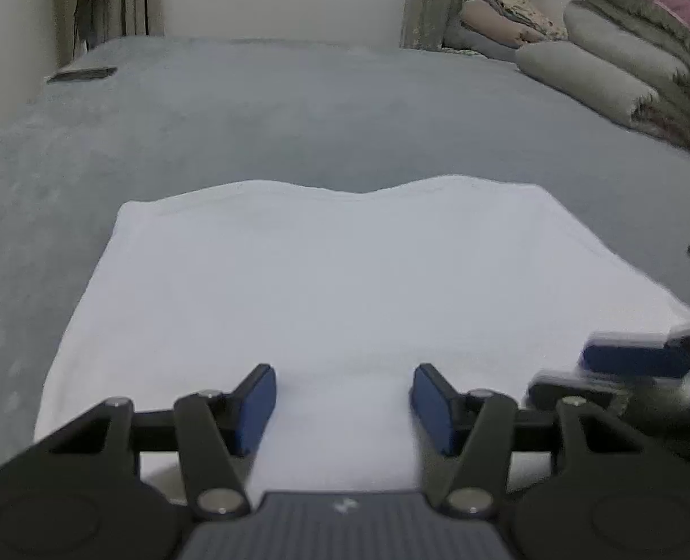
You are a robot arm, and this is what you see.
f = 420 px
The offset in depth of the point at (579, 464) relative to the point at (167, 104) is -522 mm.
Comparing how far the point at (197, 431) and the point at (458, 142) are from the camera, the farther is the point at (458, 142).
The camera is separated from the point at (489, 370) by 171 mm.
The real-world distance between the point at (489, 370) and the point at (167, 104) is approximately 625 mm.
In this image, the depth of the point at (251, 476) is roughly 133 mm.
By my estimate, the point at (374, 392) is 168 mm from the camera.
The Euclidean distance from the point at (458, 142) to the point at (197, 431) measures 474 mm.
